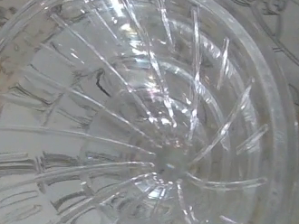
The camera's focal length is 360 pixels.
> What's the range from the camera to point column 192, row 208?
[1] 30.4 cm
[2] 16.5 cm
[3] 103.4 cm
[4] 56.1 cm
[2] 16.5 cm
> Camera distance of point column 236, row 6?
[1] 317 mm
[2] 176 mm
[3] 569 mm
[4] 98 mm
[2] 176 mm
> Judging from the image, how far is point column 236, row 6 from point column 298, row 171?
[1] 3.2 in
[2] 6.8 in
[1] 3.2 in
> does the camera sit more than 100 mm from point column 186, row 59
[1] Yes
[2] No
[1] Yes
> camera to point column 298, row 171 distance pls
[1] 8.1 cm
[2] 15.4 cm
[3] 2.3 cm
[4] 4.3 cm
[2] 15.4 cm
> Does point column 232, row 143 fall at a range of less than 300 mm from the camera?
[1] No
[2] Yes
[2] Yes
